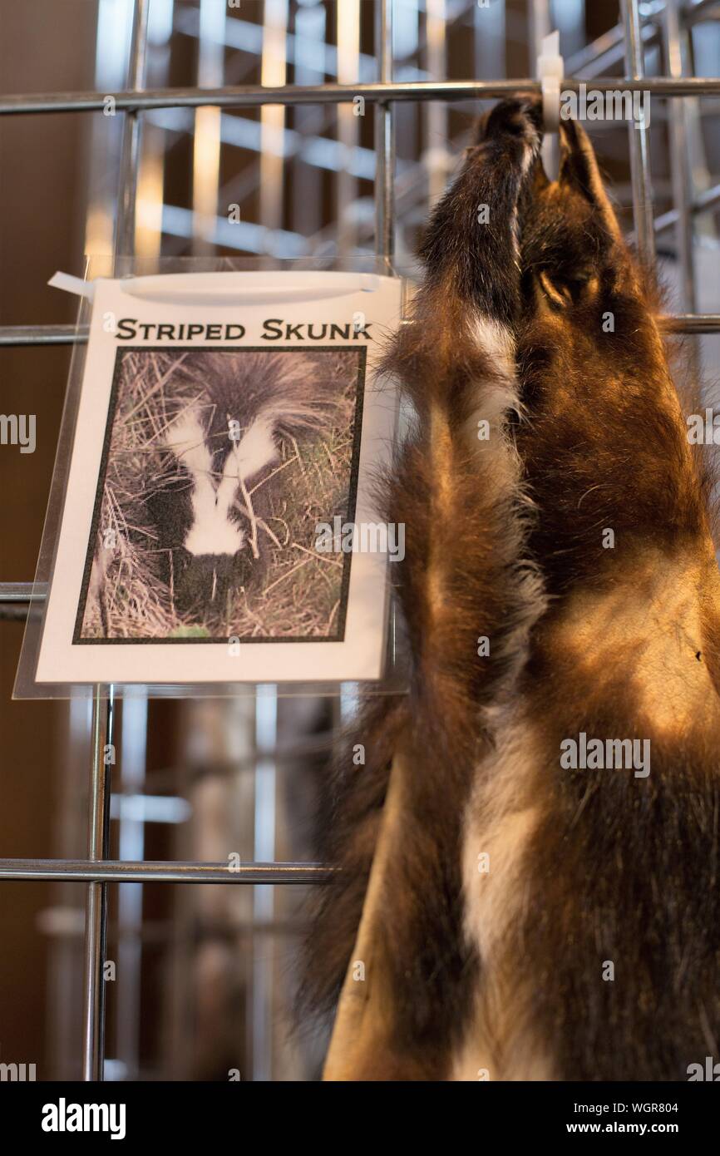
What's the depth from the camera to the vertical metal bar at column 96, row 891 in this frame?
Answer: Around 482mm.
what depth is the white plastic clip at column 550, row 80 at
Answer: Around 486mm.
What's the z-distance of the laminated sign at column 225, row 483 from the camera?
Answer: Around 489mm.
